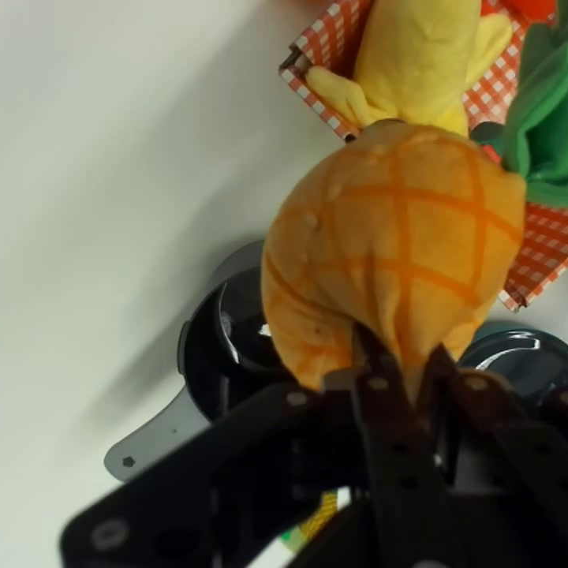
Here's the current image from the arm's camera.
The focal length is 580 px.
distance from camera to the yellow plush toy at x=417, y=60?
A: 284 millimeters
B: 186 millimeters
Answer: A
